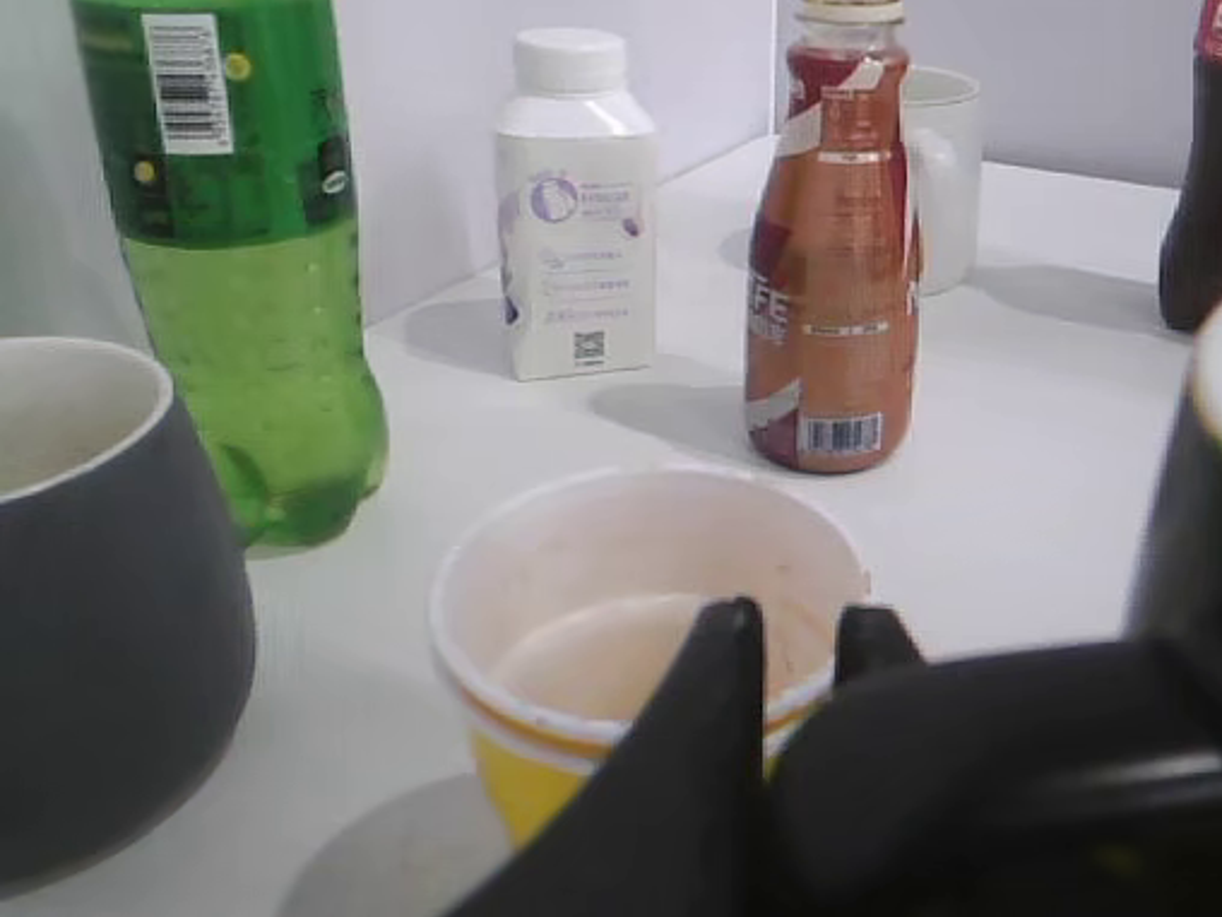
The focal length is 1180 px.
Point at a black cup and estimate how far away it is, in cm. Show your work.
Location: (126, 598)
Endpoints: (127, 350), (127, 841)
Size in pixels = 841 - 350 = 491 px
Physical size: about 10.2 cm
Distance = focal length * physical size / size in pixels = 1180 * 10.2 / 491 = 24.5 cm
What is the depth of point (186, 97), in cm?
28.5
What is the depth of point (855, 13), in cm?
34.1
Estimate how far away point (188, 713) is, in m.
0.246
